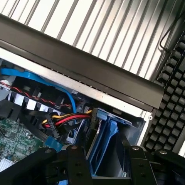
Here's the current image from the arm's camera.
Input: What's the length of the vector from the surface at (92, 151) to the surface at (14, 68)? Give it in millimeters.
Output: 155
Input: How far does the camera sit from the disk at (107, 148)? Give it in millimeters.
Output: 222
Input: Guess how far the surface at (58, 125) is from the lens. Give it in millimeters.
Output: 145
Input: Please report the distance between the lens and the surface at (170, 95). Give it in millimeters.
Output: 334
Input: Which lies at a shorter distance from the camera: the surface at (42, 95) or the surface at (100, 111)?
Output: surface at (100, 111)
